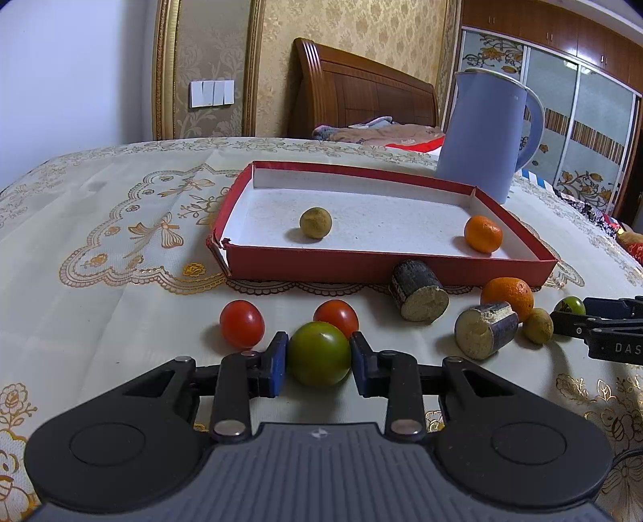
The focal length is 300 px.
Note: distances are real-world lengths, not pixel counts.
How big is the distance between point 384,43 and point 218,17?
4.089ft

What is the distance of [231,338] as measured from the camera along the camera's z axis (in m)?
0.16

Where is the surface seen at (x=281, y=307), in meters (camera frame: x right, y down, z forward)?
(-0.025, 0.026, 0.197)

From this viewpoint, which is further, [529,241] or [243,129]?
[243,129]

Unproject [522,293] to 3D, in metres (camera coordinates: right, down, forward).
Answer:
(0.149, 0.019, 0.182)

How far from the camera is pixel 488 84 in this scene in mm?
363

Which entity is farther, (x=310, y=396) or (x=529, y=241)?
(x=529, y=241)

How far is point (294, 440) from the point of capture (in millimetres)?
57

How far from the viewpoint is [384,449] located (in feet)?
0.18

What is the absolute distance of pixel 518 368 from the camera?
16.4 cm

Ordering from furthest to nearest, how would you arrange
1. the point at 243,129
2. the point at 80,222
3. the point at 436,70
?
the point at 436,70 > the point at 243,129 > the point at 80,222

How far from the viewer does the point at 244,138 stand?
0.60 m

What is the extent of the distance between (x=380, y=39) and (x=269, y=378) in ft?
6.59

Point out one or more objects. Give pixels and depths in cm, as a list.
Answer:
- green tomato (318, 355): 13.0 cm
- red box (386, 267): 21.0 cm
- small orange (483, 234): 27.5 cm
- longan (316, 223): 25.9 cm

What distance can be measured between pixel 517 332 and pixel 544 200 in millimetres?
586

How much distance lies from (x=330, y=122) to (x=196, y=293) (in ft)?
4.03

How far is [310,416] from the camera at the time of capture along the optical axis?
0.435ft

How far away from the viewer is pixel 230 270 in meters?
0.20
